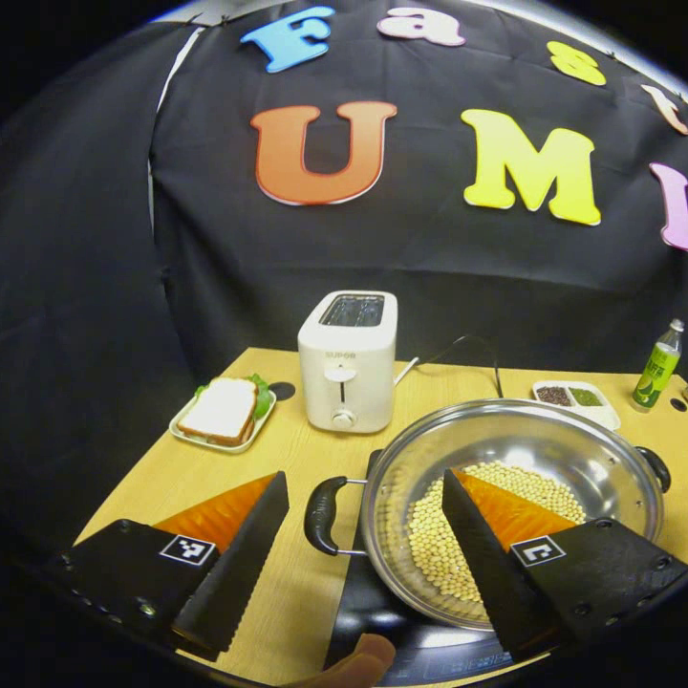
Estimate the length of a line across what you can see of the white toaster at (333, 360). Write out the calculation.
Physical size ≈ 11.2 cm
Edge pixels: (299, 359), (393, 363)
Apparent size = √((393 − 299)² + (363 − 359)²) = 94 px
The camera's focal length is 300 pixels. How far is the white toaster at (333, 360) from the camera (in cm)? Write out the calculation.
Distance from the camera = focal length × physical size / apparent size = 300 × 11.2 / 94 = 35.7 cm
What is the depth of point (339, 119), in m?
0.46
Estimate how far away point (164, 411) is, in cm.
61.8
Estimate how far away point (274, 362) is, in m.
0.57
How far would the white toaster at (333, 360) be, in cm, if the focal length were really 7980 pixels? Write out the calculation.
Distance from the camera = focal length × physical size / apparent size = 7980 × 11.2 / 94 = 950.8 cm
